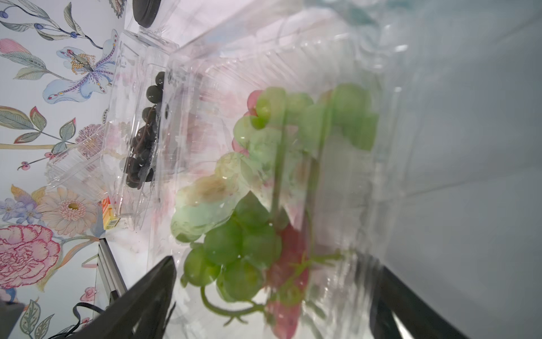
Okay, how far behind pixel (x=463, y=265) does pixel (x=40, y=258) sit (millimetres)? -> Around 417 mm.
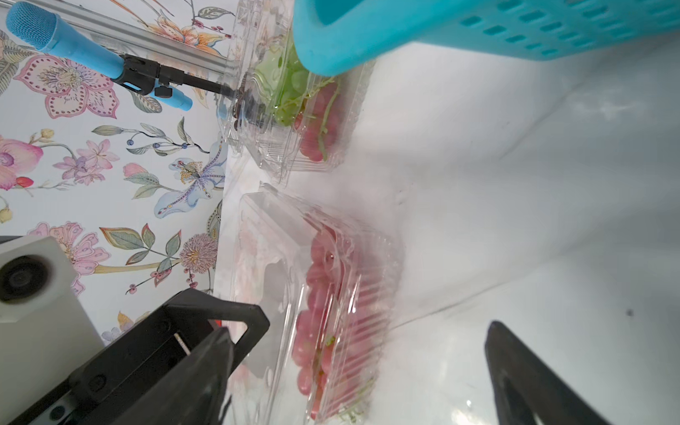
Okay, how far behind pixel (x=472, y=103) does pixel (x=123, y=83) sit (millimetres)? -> Around 300 mm.
